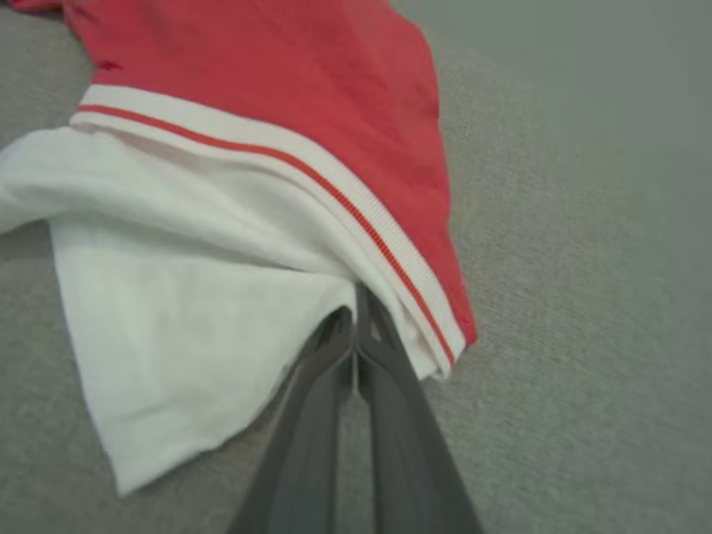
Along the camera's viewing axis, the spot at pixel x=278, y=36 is 6.3 inches out.
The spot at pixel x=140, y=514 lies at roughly 3.3 inches from the camera.
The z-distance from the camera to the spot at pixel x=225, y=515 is 3.4 inches.
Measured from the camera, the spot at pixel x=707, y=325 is 6.6 inches away.
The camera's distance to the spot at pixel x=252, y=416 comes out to 3.9 inches.
